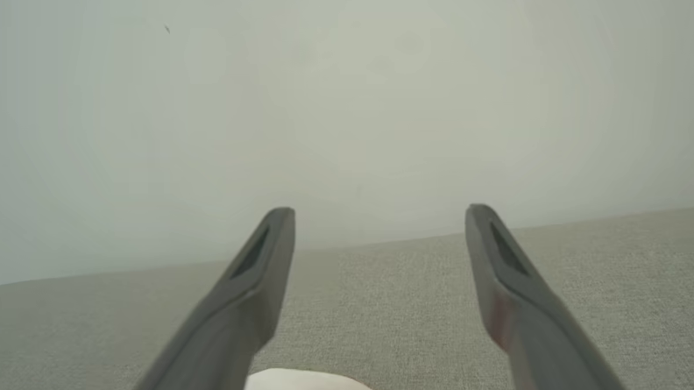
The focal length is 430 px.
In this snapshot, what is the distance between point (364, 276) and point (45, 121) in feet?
1.851

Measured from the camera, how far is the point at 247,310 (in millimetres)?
87

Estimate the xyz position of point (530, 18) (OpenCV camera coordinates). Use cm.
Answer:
(20.5, -19.8, 46.3)

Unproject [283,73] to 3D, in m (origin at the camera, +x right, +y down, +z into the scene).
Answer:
(-0.078, -0.153, 0.553)

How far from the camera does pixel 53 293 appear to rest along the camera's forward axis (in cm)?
50.6

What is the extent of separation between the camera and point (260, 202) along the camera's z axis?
626mm

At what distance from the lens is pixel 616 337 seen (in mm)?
240

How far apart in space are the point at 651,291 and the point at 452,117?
0.311 meters

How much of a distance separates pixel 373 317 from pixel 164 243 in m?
0.482

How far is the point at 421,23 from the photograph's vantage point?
49.4 centimetres

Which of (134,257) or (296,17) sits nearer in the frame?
(296,17)

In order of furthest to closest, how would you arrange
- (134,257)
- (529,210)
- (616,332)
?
(134,257) > (529,210) > (616,332)

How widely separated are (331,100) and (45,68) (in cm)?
41.0

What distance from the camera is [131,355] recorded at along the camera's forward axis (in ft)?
1.145

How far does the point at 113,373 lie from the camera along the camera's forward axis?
0.332 metres

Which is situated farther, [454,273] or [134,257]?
[134,257]

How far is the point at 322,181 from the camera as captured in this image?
0.593 m

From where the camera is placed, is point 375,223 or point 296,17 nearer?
point 296,17

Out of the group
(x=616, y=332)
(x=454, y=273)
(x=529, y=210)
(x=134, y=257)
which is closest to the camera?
(x=616, y=332)

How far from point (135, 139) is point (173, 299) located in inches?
12.18

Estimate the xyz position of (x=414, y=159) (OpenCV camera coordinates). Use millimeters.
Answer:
(88, -47, 551)

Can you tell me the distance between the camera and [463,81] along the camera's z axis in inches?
19.79

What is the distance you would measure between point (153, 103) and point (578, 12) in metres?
0.545
